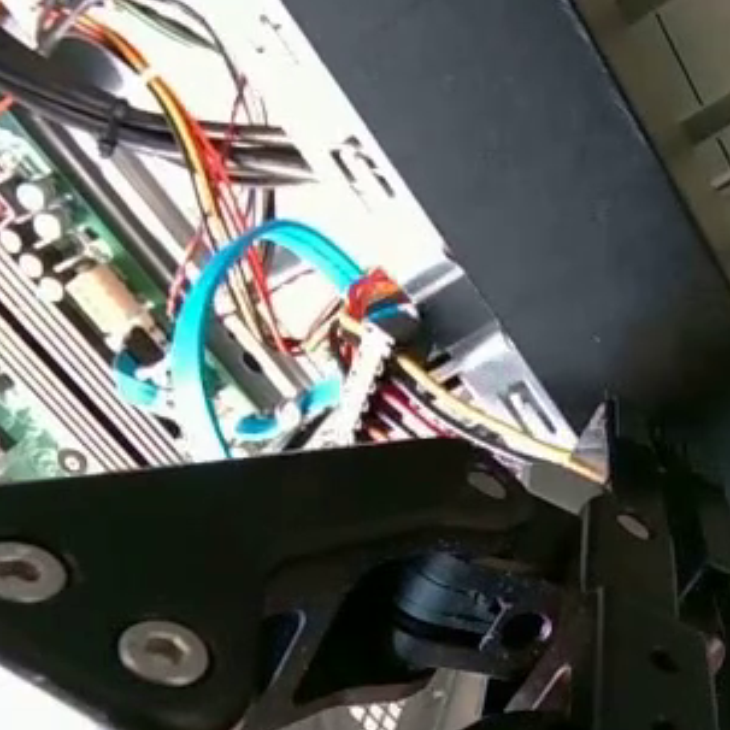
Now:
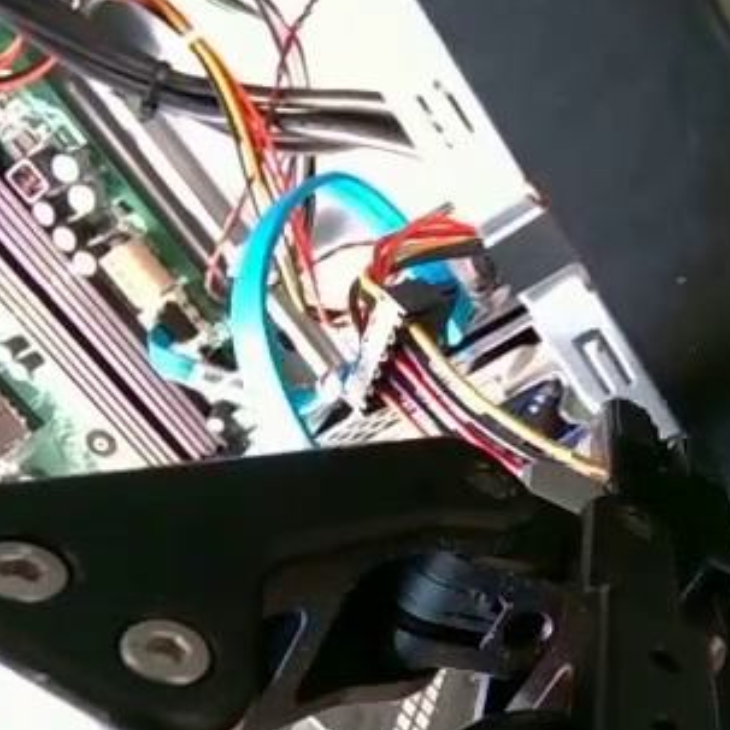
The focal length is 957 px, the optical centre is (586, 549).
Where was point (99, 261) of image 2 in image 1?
[66, 287]
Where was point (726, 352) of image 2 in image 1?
[643, 405]
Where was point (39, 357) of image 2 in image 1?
[9, 379]
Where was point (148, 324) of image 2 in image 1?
[115, 347]
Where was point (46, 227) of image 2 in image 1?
[13, 254]
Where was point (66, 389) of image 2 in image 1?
[36, 410]
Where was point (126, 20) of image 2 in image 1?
[86, 57]
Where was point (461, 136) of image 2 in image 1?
[383, 200]
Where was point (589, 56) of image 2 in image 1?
[499, 130]
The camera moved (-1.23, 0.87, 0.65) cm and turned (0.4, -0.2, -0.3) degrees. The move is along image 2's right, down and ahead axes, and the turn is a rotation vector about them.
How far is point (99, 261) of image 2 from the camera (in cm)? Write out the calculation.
Match in image 1: (66, 287)
Lens distortion: small
Corrected for the turn = (66, 287) rotated by (-0.4, 0.2, 0.3) degrees = (73, 292)
Shift in y = 292 - 261 = 31 px
Pixels from centre = 292 - 549 = -257 px
Depth = (focal length * move down - pixels from centre * move ahead) / shift = (957 * 0.87 - (-257) * 0.65) / 31 = (832.59 - (-167.05)) / 31 = 999.64 / 31 = 32.2 cm
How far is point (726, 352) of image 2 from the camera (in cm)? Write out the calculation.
Match in image 1: (643, 405)
Lens distortion: small
Corrected for the turn = (643, 405) rotated by (-0.4, 0.2, 0.3) degrees = (647, 412)
Shift in x = 647 - 726 = -79 px
Pixels from centre = 647 - 586 = 61 px
Depth = (focal length * move right - pixels from centre * move ahead) / shift = (957 * (-1.23) - 61 * 0.65) / (-79) = (-1177.11 - 39.65) / (-79) = -1216.76 / (-79) = 15.4 cm
